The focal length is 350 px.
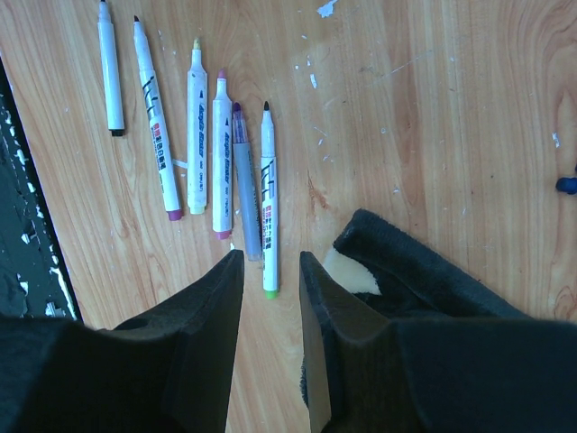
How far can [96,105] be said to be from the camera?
0.241m

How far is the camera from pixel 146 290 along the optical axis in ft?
0.887

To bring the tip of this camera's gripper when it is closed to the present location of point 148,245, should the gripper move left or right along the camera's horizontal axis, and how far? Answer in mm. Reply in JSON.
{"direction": "left", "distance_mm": 96}

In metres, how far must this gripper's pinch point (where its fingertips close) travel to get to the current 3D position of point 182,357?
0.091

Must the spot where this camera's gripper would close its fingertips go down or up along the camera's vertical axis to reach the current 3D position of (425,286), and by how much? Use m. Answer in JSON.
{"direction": "down", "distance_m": 0.026}

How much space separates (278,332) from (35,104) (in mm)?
241

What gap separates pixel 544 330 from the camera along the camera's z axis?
1.32 inches

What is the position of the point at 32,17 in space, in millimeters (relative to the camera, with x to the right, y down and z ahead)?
(-170, -131, 232)

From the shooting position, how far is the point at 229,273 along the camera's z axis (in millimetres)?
113

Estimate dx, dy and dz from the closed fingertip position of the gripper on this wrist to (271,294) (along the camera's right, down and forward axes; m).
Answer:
(-0.004, 0.038, 0.101)

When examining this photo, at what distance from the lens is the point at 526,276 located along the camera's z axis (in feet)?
0.764

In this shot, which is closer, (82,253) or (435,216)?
(435,216)

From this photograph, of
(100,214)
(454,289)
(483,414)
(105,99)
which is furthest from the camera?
(100,214)

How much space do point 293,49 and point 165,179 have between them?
11.9cm

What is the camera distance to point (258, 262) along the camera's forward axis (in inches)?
9.99

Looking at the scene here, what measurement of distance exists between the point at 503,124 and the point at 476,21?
0.206 ft

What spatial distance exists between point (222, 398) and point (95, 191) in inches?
8.40

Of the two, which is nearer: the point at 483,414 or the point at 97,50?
the point at 483,414

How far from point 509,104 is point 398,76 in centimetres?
6.9

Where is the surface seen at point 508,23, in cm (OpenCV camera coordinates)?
(12.8, -11.0, 20.0)

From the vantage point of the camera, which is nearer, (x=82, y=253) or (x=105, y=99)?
(x=105, y=99)

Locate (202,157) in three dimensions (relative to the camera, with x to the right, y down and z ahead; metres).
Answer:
(-0.055, -0.038, 0.233)

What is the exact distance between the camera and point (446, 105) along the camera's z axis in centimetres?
21.5

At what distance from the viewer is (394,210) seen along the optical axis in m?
0.233

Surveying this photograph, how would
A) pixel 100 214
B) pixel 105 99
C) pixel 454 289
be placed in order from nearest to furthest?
pixel 454 289
pixel 105 99
pixel 100 214

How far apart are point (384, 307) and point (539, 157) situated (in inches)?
5.29

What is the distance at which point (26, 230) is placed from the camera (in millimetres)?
272
